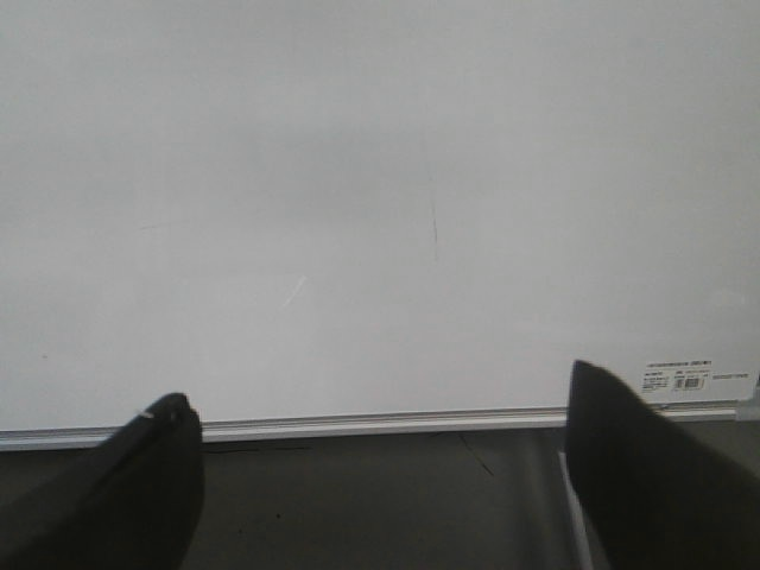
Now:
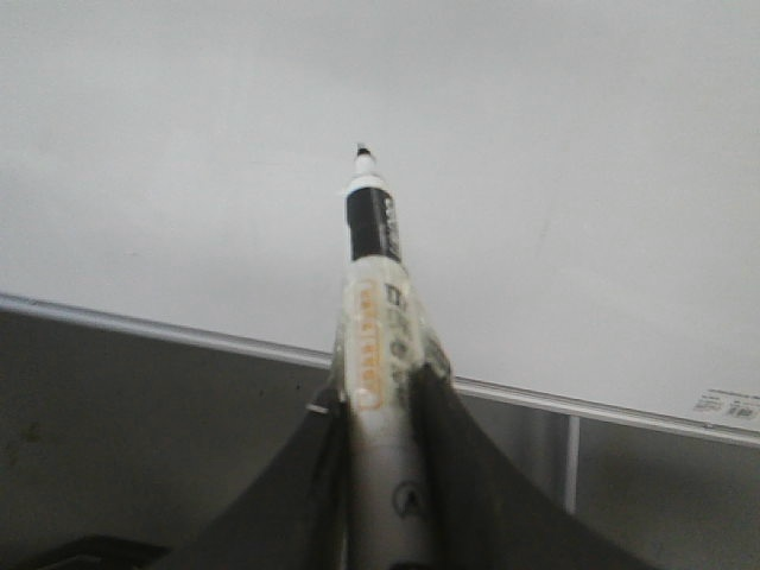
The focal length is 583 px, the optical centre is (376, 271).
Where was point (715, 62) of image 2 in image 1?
[532, 39]
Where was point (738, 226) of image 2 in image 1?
[609, 188]
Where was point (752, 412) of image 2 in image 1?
[698, 380]
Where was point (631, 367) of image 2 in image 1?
[566, 359]
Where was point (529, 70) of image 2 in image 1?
[376, 81]
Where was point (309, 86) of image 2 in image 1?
[182, 138]
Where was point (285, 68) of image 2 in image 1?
[156, 125]
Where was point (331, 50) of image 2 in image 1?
[195, 99]
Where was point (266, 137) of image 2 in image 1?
[153, 197]
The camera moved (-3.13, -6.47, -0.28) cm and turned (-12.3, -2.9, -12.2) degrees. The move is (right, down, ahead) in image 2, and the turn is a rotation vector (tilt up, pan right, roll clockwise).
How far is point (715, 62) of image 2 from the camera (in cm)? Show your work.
In image 1: (532, 39)
Lens distortion: small
Corrected for the turn = (532, 39) rotated by (12.3, 2.9, 12.2) degrees = (650, -78)
Shift in y = -78 - 62 = -140 px
Pixels from centre = -78 - 271 = -349 px
Depth = (focal length * move down - pixels from centre * move ahead) / shift = (583 * (-6.47) - (-349) * (-0.28)) / (-140) = (-3772.01 - 97.72) / (-140) = -3869.73 / (-140) = 27.6 cm
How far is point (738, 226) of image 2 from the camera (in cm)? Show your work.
In image 1: (609, 188)
Lens distortion: small
Corrected for the turn = (609, 188) rotated by (12.3, 2.9, 12.2) degrees = (683, 111)
Shift in y = 111 - 226 = -115 px
Pixels from centre = 111 - 271 = -160 px
Depth = (focal length * move down - pixels from centre * move ahead) / shift = (583 * (-6.47) - (-160) * (-0.28)) / (-115) = (-3772.01 - 44.8) / (-115) = -3816.81 / (-115) = 33.2 cm
